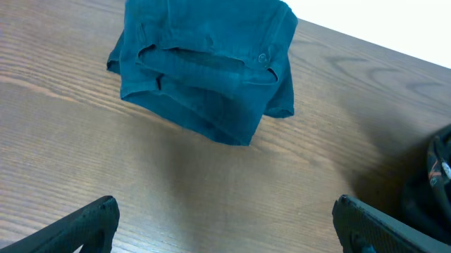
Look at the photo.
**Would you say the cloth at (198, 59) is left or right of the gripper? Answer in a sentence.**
The cloth at (198, 59) is positioned to the gripper's left.

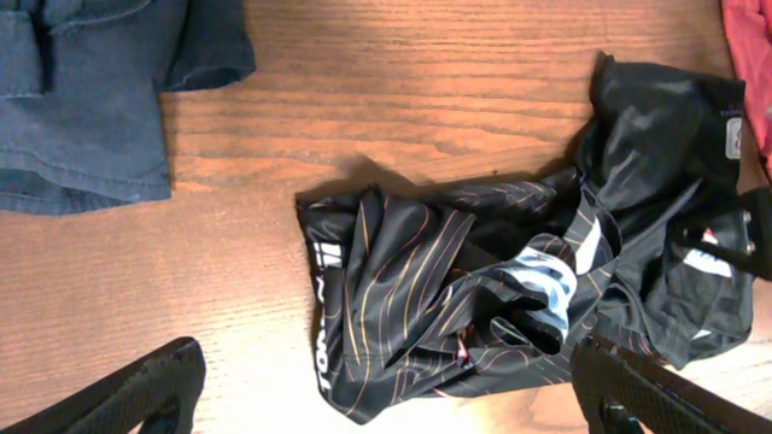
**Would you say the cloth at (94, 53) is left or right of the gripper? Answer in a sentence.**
The cloth at (94, 53) is positioned to the gripper's left.

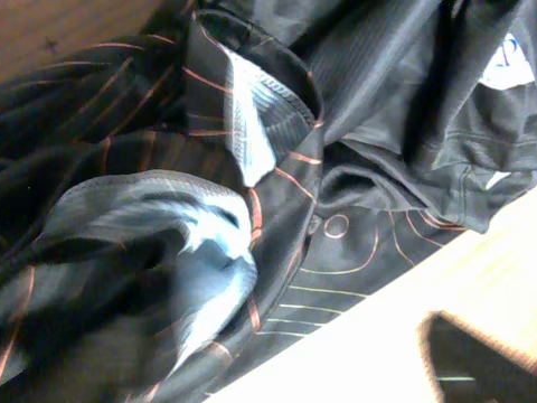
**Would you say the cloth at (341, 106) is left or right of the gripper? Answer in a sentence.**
The cloth at (341, 106) is positioned to the gripper's right.

